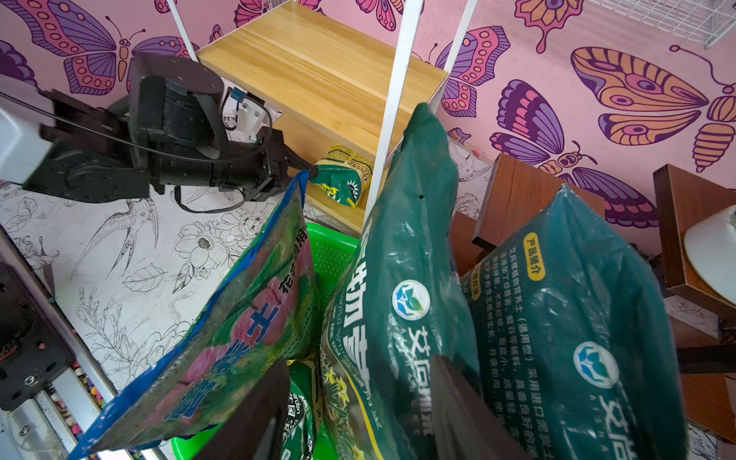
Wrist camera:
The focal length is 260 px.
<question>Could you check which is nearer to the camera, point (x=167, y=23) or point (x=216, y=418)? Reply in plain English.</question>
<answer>That's point (x=216, y=418).</answer>
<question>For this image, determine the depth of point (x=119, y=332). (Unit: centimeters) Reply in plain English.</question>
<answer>About 36 centimetres.</answer>
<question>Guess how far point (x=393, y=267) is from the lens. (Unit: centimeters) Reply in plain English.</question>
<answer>Looks like 14 centimetres.</answer>
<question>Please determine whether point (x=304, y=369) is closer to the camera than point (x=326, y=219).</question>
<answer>Yes.</answer>
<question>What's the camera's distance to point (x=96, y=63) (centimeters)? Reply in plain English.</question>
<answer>That's 50 centimetres.</answer>
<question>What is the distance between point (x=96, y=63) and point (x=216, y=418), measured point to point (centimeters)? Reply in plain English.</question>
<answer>67 centimetres or so.</answer>
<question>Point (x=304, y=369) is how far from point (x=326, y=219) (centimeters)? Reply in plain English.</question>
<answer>The distance is about 27 centimetres.</answer>
